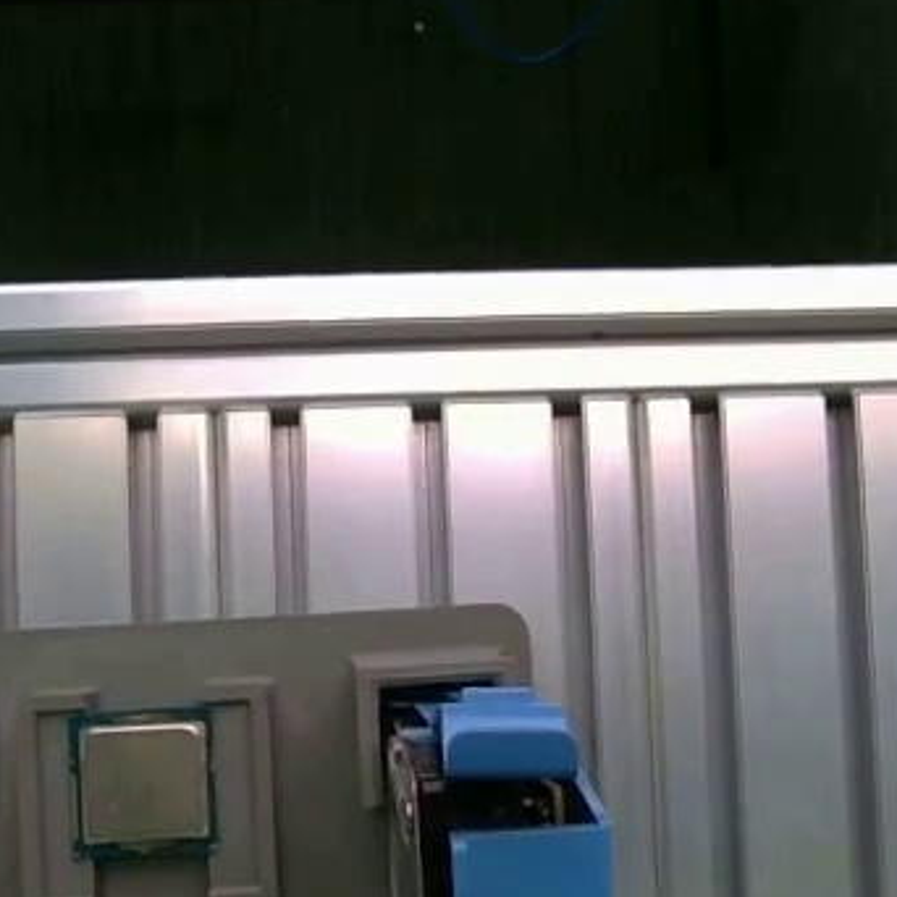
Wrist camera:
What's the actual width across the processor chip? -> Around 3.4 centimeters, I'd say.
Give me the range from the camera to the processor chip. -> Estimated at 26.2 centimeters.
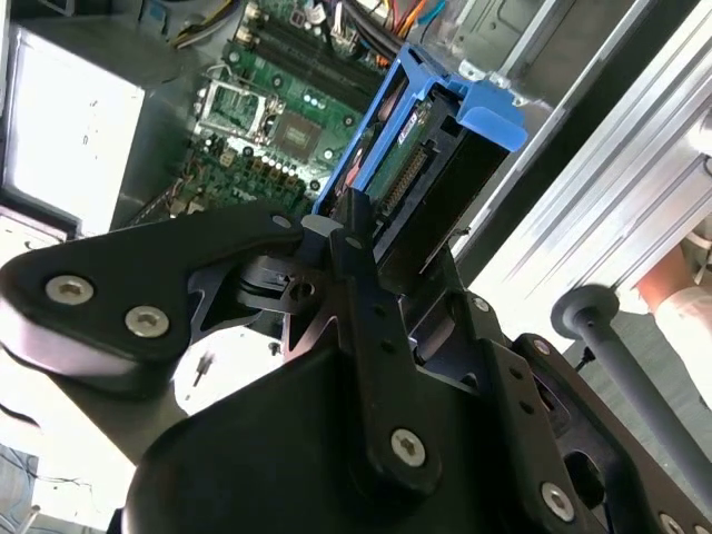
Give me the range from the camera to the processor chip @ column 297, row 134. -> Estimated at 42.9 centimeters.
